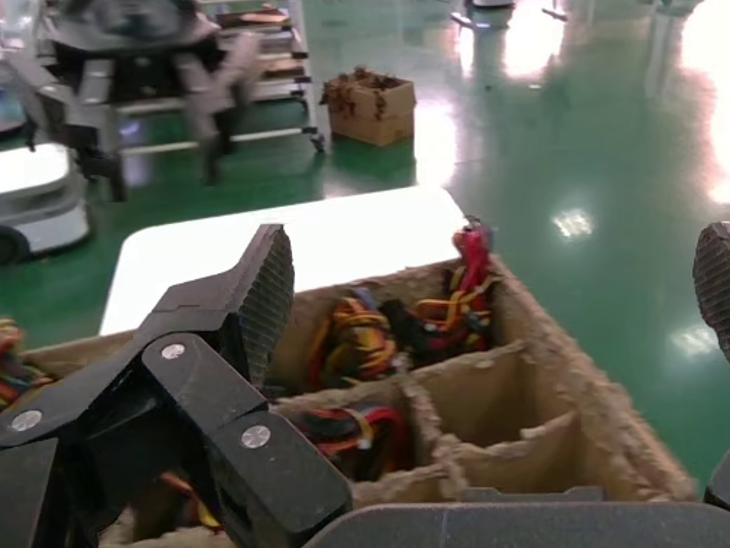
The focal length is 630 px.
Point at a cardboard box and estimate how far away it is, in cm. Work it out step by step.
Position in the image: (370, 99)
Edge pixels: (324, 93), (412, 118)
Size in the image = √((412 − 324)² + (118 − 93)²) = 91 px
True size ≈ 46.2 cm
Distance = focal length × true size ÷ size in the image = 630 × 46.2 ÷ 91 = 319.8 cm
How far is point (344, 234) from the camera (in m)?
1.093
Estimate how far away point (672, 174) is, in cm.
292.8
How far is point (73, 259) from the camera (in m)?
2.347
